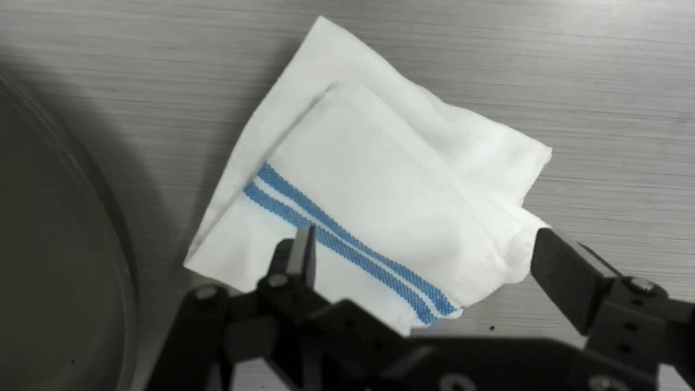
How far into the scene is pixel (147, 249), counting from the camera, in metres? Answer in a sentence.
From where the picture was taken, pixel (147, 249) is about 0.252 metres away.
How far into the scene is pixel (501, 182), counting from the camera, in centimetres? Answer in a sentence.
From where the picture was taken, pixel (501, 182) is about 21.1 centimetres away.
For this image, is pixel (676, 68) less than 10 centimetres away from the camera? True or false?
false
